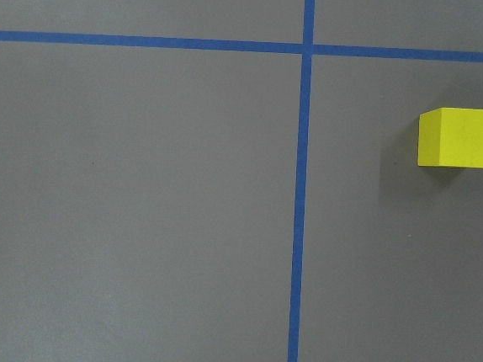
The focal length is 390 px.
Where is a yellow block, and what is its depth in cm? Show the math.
Position in the image: (458, 136)
Edges: (457, 168), (458, 108)
Apparent size = sqrt((458 - 457)**2 + (168 - 108)**2) = 60 px
True size ~ 5.1 cm
Distance = focal length * true size / apparent size = 390 * 5.1 / 60 = 33.1 cm
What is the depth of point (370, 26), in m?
0.383
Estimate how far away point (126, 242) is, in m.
0.385
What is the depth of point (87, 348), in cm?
38.4
